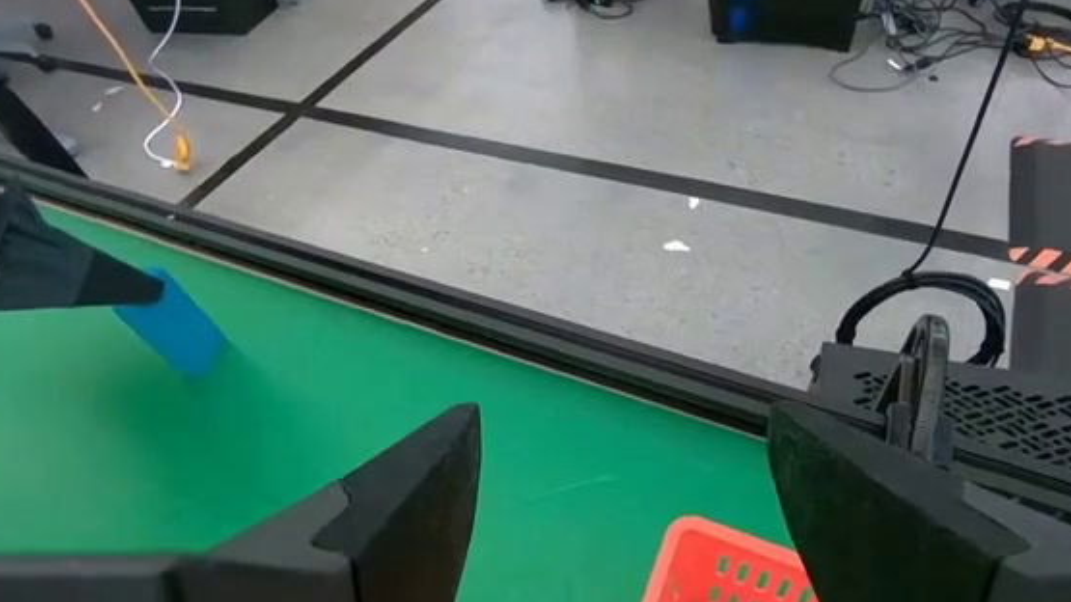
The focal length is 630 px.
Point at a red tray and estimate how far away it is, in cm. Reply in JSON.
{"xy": [743, 597], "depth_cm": 22.3}
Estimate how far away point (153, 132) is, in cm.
218.8
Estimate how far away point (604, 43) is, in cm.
228.8
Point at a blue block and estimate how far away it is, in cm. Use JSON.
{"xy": [172, 325], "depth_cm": 34.1}
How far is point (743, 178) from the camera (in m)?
1.747
